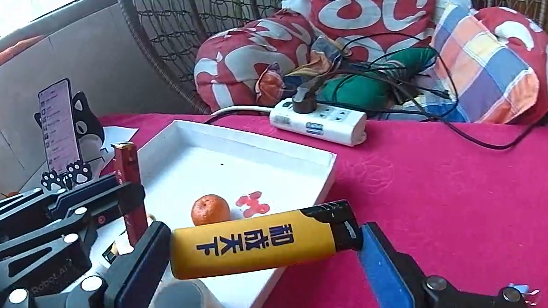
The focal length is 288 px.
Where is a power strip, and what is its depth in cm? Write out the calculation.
Pixel: (318, 119)
Edges: (269, 112), (365, 131)
Size in pixels = sqrt((365 - 269)^2 + (131 - 112)^2) = 98 px
True size: about 13.5 cm
Depth = focal length * true size / size in pixels = 288 * 13.5 / 98 = 39.7 cm
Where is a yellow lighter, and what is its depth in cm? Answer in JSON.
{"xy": [261, 242], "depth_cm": 11.0}
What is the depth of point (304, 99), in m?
0.377
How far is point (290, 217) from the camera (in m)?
0.116
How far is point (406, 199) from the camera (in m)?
0.274
